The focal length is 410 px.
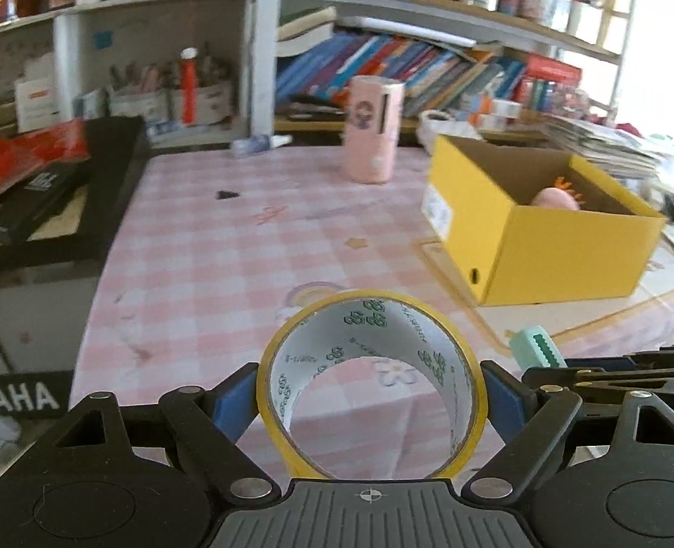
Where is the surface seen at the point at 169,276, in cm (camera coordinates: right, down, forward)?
(-17.7, 0.3, 40.8)

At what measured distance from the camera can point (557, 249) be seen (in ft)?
1.21

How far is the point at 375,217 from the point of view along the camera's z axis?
0.55 meters

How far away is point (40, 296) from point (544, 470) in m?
1.13

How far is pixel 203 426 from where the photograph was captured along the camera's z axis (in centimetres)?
8.0

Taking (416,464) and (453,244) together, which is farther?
(453,244)

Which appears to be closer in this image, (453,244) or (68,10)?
(453,244)

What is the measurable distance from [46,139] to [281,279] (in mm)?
545

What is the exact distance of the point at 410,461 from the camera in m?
0.35

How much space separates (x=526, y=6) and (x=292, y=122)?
0.61 metres

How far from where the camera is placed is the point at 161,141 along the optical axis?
2.439 feet

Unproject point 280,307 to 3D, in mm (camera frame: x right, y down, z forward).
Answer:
(-53, 32, 383)

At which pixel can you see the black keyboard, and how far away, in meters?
(97, 198), 0.494 meters

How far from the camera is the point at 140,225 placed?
0.49m

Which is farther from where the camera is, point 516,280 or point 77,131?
point 77,131

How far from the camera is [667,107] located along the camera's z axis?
4.270 ft

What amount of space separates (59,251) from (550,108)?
1139 mm

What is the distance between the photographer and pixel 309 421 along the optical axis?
287 mm
